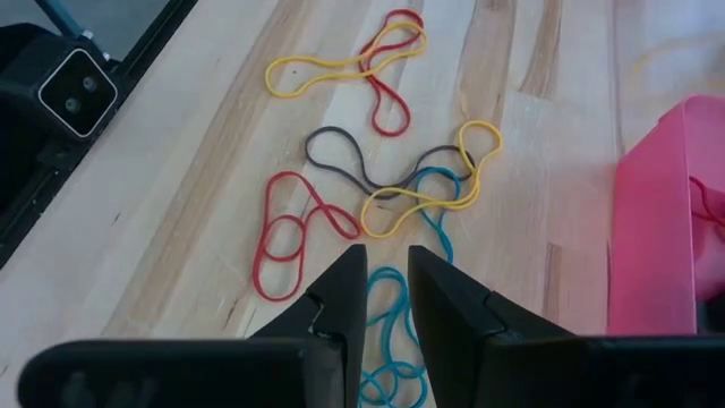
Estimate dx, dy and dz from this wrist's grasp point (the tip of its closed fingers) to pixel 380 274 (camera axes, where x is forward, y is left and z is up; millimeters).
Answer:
(123, -1, -27)

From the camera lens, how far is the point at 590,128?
30.1 centimetres

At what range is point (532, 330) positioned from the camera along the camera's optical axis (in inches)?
2.44

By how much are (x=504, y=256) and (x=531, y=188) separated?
0.060 meters

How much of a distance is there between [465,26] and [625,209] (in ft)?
0.670

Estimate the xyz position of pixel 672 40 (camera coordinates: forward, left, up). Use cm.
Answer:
(35.9, -30.6, 15.9)

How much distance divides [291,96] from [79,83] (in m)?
0.133

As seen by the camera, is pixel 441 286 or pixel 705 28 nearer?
pixel 441 286

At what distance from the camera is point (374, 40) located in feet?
1.032

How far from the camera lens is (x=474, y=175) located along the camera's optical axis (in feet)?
0.884

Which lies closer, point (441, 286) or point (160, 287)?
point (441, 286)

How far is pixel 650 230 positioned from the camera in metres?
0.222

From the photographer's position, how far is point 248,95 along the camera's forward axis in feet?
0.914

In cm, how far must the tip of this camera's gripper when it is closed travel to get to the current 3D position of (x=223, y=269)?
15.0

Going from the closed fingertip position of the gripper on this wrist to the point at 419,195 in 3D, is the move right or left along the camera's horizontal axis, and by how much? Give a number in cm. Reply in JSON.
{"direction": "right", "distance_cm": 2.9}

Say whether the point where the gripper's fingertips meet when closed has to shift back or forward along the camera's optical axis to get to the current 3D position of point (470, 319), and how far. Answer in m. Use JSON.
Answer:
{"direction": "back", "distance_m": 0.043}

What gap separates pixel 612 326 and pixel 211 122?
30.3 centimetres

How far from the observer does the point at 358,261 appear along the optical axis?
9.2cm

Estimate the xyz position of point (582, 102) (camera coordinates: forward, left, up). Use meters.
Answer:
(0.312, -0.189, 0.085)

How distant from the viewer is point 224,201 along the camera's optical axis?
0.242 meters

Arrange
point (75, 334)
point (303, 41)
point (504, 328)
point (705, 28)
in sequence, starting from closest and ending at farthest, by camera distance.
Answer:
1. point (504, 328)
2. point (75, 334)
3. point (303, 41)
4. point (705, 28)

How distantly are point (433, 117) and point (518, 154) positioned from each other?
0.233ft

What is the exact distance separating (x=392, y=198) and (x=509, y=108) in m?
0.132

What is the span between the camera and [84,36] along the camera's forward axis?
0.760 ft

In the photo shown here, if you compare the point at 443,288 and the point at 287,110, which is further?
the point at 287,110

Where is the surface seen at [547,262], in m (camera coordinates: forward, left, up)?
(0.248, -0.126, -0.040)

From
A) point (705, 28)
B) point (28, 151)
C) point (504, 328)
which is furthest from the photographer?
point (705, 28)
